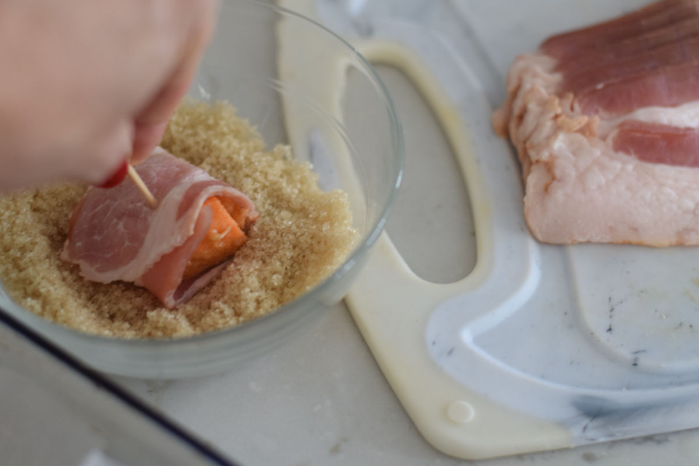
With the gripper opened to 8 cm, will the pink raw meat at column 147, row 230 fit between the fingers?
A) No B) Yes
B

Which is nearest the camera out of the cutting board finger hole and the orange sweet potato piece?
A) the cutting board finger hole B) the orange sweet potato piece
B

